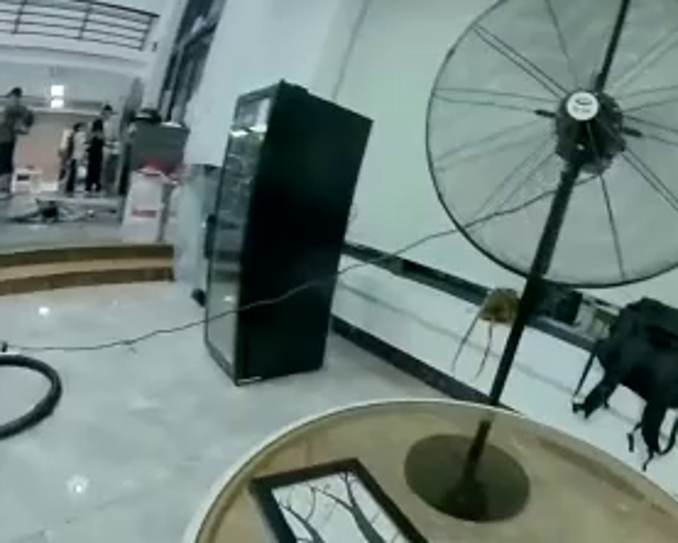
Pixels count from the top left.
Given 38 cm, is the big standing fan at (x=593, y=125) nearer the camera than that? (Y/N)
N
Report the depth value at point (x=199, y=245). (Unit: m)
2.492 m
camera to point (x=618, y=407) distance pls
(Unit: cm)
97.5 cm
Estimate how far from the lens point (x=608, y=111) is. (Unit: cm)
70.0 cm
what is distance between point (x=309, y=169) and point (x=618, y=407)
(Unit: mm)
1402 mm
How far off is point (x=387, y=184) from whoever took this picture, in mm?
2247 mm
